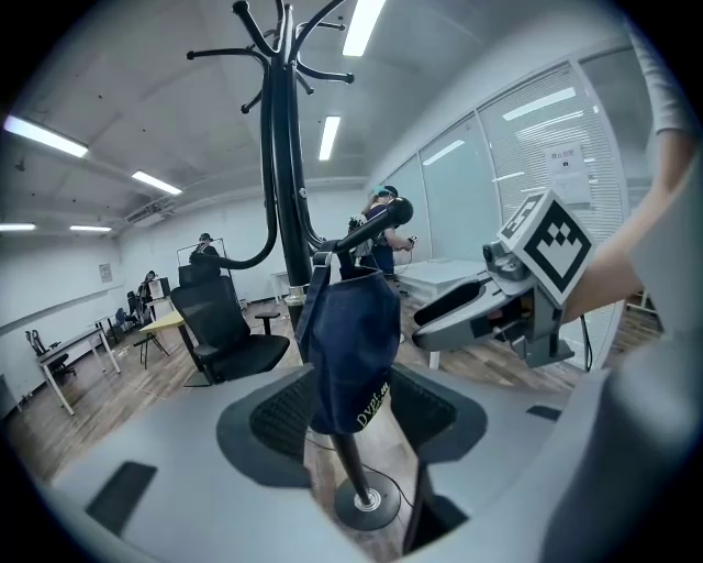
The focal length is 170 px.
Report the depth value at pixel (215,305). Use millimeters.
Around 1059 mm.
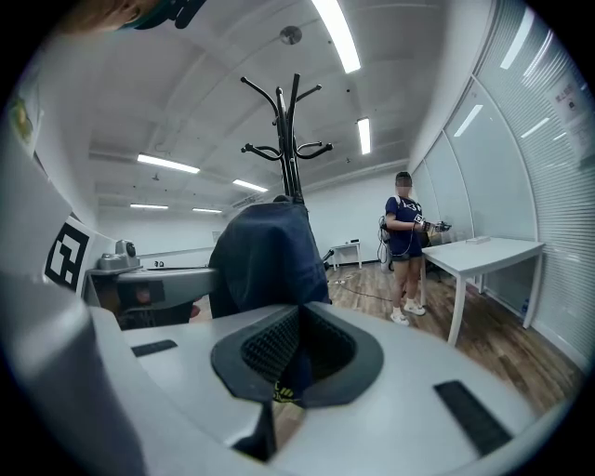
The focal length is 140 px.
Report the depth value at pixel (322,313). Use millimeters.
Around 88 mm.
